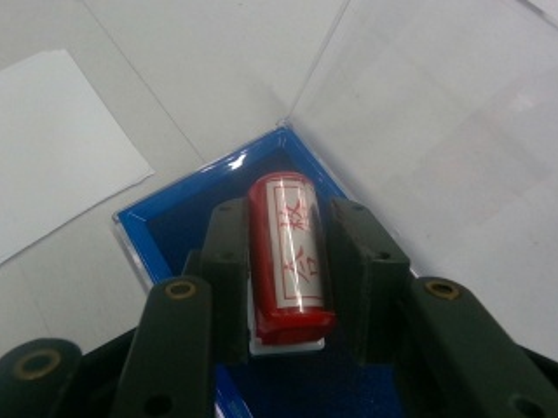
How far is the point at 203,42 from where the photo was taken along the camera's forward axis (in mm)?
211

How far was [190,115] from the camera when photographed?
0.19 metres

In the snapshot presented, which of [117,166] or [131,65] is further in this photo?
[131,65]

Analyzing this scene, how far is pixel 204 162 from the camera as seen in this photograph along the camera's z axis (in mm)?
177

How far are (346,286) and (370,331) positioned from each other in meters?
0.01

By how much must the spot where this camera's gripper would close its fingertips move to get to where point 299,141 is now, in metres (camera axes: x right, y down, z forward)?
(0.007, -0.038, 0.053)

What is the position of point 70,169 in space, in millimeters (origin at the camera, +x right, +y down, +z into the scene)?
(-98, -18, 171)

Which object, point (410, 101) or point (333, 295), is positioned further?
point (410, 101)

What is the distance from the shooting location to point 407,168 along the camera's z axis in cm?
18.2

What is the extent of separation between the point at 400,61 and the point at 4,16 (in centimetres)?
23.3

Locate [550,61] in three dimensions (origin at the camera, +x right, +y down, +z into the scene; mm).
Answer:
(149, -81, 218)

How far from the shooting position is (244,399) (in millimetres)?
123

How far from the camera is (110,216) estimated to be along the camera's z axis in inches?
6.39

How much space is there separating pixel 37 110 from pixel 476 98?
22.7 centimetres

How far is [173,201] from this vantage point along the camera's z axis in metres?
0.15

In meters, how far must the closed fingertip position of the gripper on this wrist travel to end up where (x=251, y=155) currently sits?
0.06

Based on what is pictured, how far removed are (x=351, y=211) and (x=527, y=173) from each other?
0.13 metres

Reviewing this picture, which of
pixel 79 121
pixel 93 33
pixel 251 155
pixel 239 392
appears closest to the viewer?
pixel 239 392

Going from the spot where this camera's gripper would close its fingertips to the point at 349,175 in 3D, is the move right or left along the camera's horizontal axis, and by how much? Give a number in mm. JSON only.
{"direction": "right", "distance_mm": 31}

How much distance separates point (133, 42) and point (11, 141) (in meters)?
0.09

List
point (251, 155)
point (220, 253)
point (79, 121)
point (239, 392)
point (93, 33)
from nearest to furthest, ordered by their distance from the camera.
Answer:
point (220, 253), point (239, 392), point (251, 155), point (79, 121), point (93, 33)

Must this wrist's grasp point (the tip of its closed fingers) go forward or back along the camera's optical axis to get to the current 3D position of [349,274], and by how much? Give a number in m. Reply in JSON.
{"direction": "back", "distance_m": 0.031}

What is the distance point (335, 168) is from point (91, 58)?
0.15 m

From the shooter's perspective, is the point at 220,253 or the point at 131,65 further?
the point at 131,65

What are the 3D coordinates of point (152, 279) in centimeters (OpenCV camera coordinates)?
(-4.7, 2.6, 13.7)

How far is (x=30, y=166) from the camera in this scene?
170 millimetres

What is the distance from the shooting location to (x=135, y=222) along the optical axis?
0.476 ft
